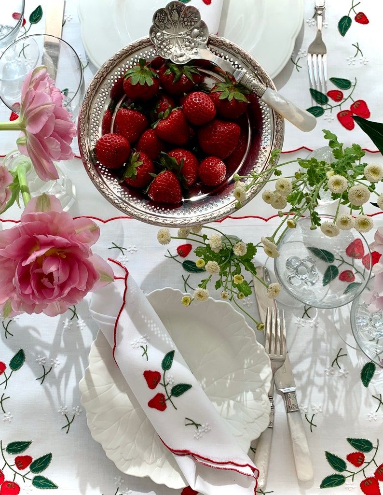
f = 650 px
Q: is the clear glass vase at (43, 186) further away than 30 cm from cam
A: Yes
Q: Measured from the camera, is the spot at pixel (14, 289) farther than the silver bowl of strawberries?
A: No
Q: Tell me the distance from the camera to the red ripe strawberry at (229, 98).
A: ~59.2 cm
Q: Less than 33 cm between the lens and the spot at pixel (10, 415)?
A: No
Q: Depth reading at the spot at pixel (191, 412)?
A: ~60.8 cm
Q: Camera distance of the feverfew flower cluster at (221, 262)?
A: ~57.2 cm
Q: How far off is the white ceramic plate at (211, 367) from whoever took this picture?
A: ~63.8 cm
